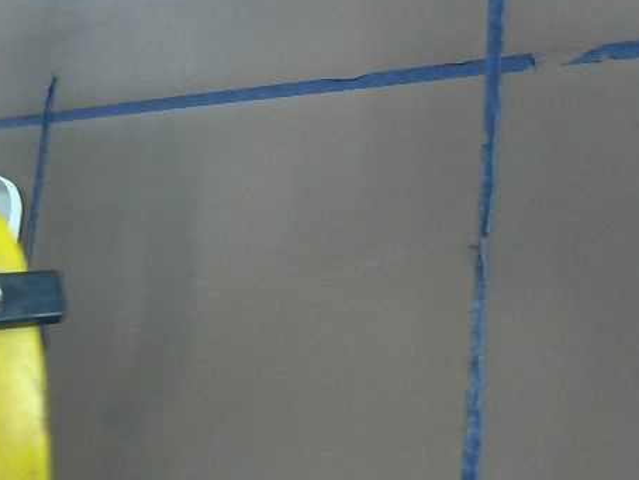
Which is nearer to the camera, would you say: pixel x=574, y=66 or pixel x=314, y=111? pixel x=574, y=66
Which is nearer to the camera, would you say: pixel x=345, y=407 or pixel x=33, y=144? pixel x=345, y=407
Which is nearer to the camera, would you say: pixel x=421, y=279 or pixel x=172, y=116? pixel x=421, y=279
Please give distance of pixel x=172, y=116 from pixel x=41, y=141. 152 millimetres
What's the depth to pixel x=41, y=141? 587 millimetres
